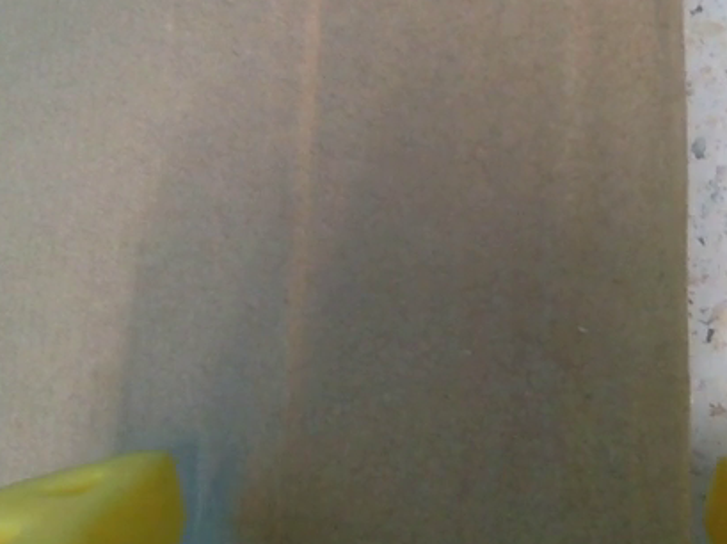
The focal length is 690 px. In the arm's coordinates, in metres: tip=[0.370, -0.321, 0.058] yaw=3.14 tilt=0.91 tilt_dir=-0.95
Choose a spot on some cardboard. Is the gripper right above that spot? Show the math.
Cardboard: pixel (319, 200)
Where the gripper would land: (441, 489)
Error right in the picture ≈ -0.014 m
Error up in the picture ≈ 0.040 m
Picture right, in the arm's axes = (cos(yaw), sin(yaw)) = (cos(3.14), sin(3.14)) = (-1.000, 0.002)
Picture up, in the arm's axes = (-sin(yaw), cos(yaw)) = (-0.002, -1.000)
Move = error right × picture right + error up × picture up = -0.014 × (-1.000, 0.002) + 0.040 × (-0.002, -1.000) = (0.014, -0.040) m
Goal = tip + move = (0.370, -0.321) + (0.014, -0.040) = (0.384, -0.361) m
Distance to move = √(0.014² + (-0.040)²) = 0.042 m
Lined up (within 0.02 m)? 0.042 ≥ 0.02, so no
